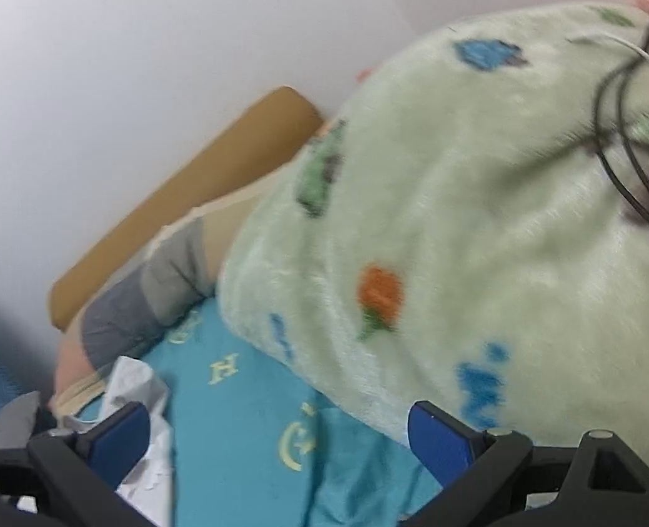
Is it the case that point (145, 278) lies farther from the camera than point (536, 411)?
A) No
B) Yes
B
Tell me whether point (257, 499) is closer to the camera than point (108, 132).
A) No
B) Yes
B
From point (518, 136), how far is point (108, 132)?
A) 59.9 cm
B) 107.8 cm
B
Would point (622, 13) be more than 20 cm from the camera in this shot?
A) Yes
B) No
A
